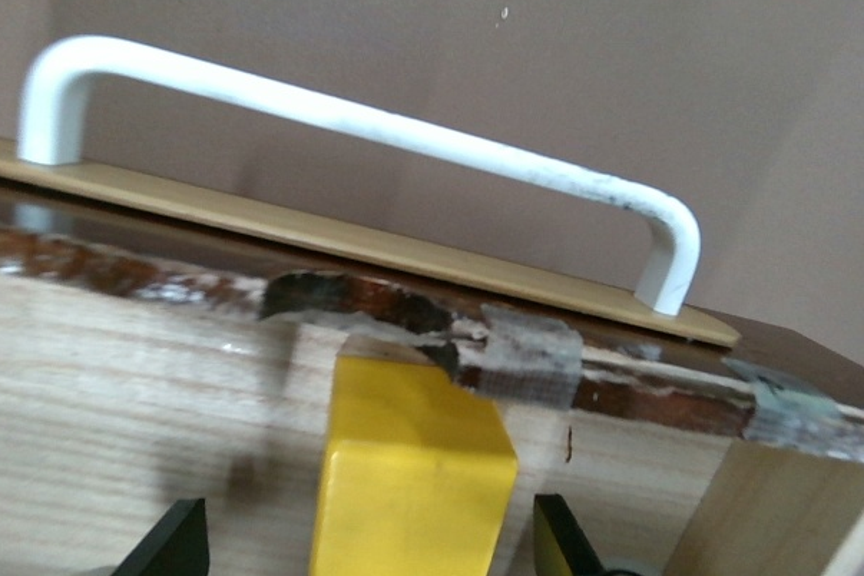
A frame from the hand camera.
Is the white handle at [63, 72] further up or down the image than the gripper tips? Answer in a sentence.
In the image, the white handle at [63, 72] appears further up.
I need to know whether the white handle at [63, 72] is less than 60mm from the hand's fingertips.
no
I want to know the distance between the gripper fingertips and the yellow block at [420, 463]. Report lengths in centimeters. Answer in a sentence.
The yellow block at [420, 463] sits 4cm from the gripper's fingertips.
